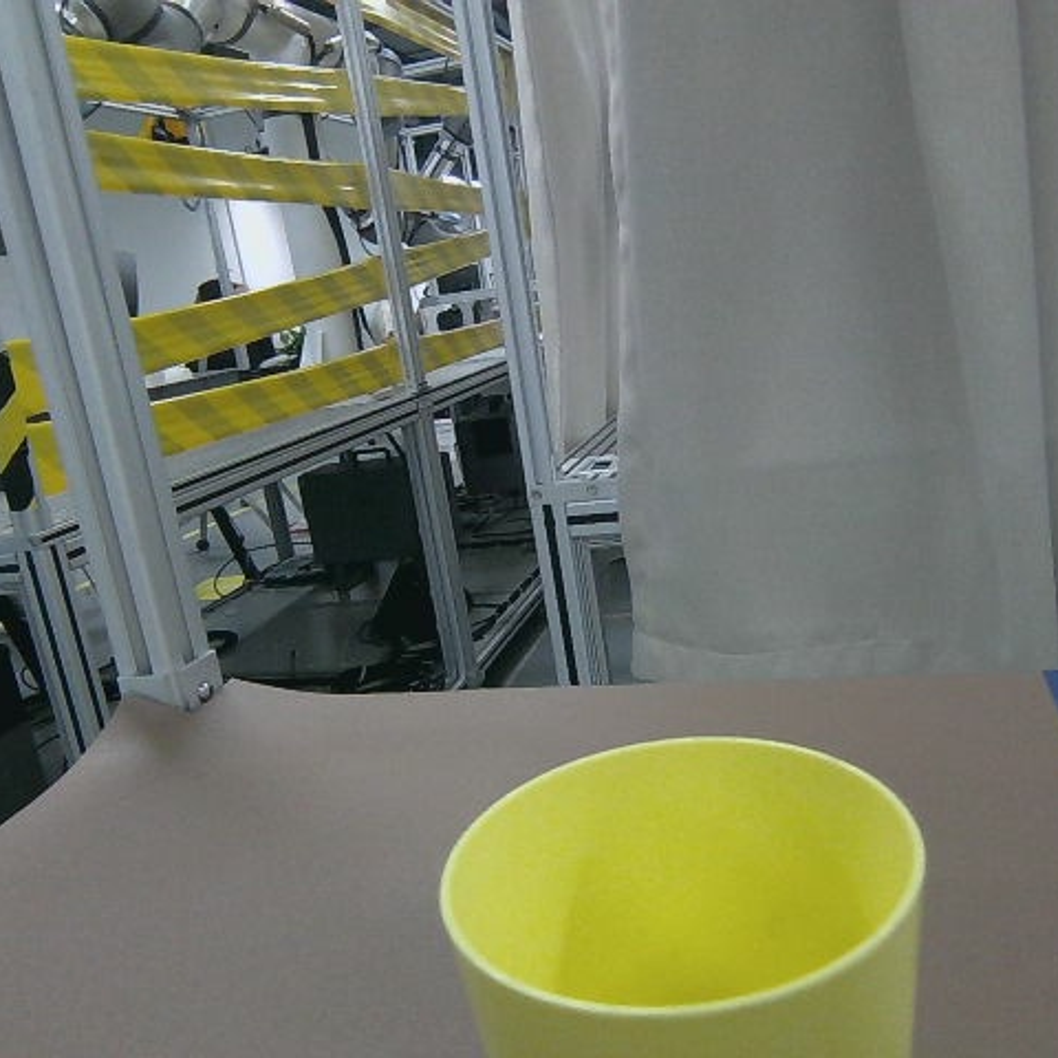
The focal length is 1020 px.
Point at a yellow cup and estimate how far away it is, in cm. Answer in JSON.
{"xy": [679, 898], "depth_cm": 20.3}
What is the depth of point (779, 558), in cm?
98.3
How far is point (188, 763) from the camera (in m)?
0.434
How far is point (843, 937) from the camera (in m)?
0.185
